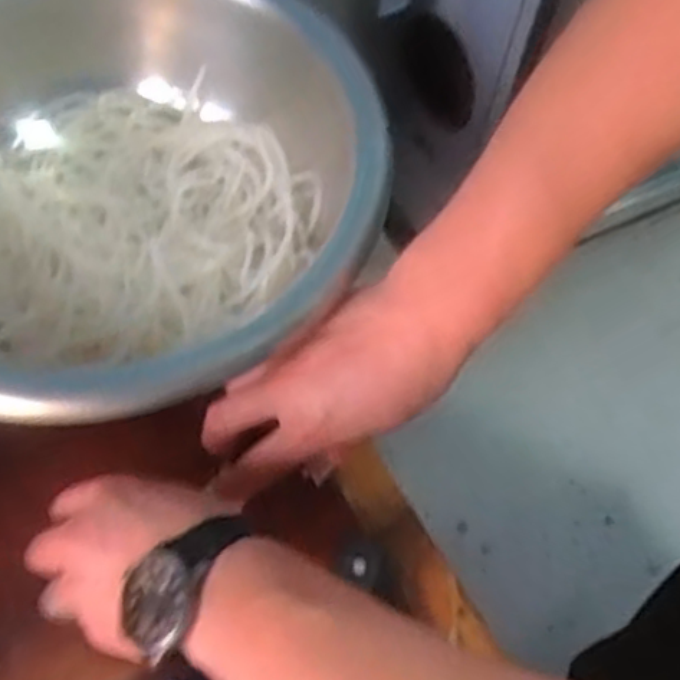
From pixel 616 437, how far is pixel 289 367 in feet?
4.083

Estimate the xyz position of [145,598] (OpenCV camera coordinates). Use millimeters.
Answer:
(-86, 114, 386)

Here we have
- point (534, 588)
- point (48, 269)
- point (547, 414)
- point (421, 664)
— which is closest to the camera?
point (421, 664)

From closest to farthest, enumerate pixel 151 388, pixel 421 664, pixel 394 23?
1. pixel 421 664
2. pixel 151 388
3. pixel 394 23

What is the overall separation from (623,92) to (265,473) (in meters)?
0.270

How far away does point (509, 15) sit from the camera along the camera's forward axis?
1.245 metres

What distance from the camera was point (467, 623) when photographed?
1.670 ft

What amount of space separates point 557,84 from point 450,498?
114.3 centimetres

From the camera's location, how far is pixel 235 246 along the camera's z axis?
0.581 meters

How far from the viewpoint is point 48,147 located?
0.619 m

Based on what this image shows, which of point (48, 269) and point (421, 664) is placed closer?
point (421, 664)

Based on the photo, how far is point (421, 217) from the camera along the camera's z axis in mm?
1334

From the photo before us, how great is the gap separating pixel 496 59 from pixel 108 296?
0.898 m

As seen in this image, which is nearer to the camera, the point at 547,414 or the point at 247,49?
the point at 247,49

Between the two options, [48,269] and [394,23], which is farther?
[394,23]

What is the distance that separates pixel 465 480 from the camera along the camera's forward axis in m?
1.502

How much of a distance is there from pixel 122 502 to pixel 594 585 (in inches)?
44.95

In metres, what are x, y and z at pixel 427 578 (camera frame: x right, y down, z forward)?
(0.050, 0.139, 0.523)

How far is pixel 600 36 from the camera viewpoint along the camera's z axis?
41.1 centimetres

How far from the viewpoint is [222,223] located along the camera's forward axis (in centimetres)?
59.2

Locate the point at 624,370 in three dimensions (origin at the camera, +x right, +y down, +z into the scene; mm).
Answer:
(519, 56, 1676)

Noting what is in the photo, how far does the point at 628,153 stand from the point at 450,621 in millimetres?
269

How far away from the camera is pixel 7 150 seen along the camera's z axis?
60.7 cm
